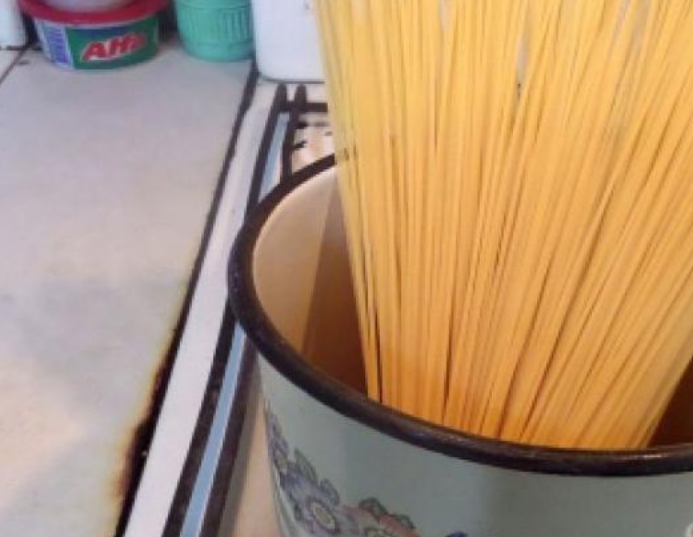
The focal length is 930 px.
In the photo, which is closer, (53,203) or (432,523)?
(432,523)

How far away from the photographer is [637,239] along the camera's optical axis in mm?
269

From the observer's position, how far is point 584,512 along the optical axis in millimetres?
227

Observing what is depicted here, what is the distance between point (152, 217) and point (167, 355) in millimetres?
123

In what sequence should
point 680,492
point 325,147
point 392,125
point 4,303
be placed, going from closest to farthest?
1. point 680,492
2. point 392,125
3. point 4,303
4. point 325,147

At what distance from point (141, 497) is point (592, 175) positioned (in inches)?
9.1

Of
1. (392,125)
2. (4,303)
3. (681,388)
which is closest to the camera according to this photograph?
(392,125)

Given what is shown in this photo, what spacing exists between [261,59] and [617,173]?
449mm

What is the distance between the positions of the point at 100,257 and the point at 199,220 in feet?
0.20

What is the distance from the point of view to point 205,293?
0.49 m

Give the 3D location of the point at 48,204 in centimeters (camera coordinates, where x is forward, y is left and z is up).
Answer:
(57, 18, 4)

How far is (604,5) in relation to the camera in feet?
0.86

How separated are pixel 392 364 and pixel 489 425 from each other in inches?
1.4

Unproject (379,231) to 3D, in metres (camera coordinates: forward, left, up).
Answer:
(0.29, -0.01, 0.01)

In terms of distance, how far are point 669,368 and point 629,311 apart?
0.03m

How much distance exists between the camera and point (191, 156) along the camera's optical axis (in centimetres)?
61

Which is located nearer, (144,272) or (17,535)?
(17,535)

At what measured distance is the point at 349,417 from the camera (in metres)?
0.23

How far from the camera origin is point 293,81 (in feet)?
2.22

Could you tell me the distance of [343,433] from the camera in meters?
0.24

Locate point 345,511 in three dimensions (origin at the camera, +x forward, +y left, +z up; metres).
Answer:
(0.26, 0.00, -0.07)

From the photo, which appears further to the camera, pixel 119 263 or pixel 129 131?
pixel 129 131

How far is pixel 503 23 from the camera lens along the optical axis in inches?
10.5
